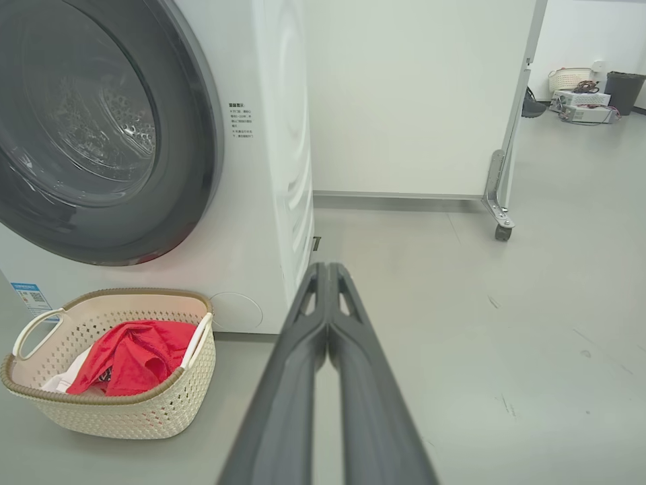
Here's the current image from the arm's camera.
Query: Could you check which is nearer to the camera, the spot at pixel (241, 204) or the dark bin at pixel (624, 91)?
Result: the spot at pixel (241, 204)
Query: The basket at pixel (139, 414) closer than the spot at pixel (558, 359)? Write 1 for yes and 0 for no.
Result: 1
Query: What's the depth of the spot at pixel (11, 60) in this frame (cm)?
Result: 48 cm
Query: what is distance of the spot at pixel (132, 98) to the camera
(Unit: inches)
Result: 19 in
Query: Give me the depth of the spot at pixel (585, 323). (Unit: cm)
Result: 71 cm
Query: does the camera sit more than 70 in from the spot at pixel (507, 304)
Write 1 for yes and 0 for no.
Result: 0
